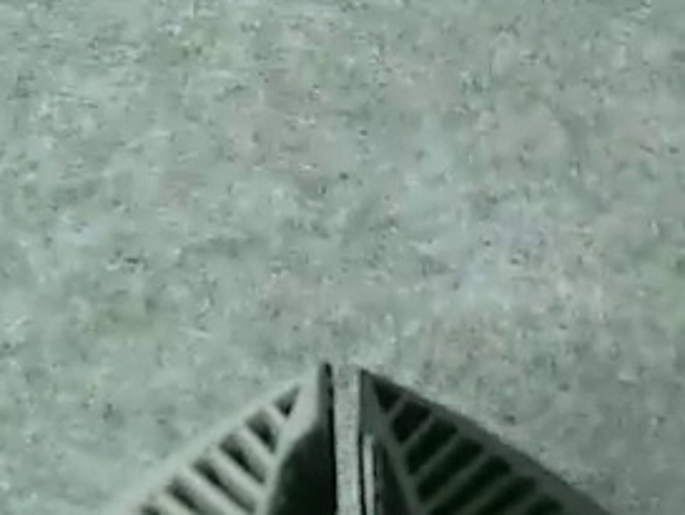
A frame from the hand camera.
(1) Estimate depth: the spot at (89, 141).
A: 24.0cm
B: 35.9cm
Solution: A
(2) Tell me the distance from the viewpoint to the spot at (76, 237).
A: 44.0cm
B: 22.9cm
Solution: B
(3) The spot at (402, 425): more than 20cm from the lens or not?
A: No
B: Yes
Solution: A
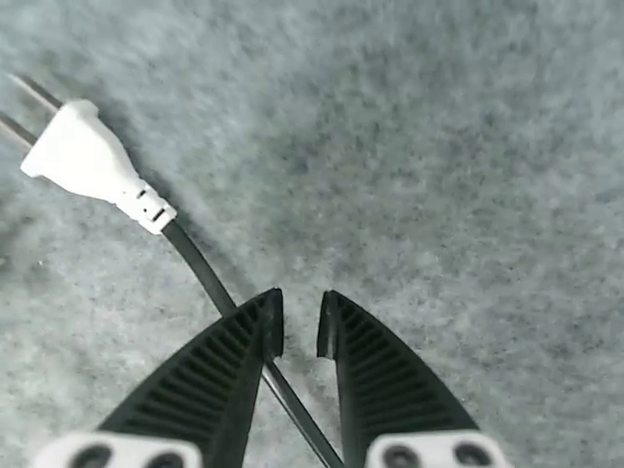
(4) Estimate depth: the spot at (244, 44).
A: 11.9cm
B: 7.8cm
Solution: A
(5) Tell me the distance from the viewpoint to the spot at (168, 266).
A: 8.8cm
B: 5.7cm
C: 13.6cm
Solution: C
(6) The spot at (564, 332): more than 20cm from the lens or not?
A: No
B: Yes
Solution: A
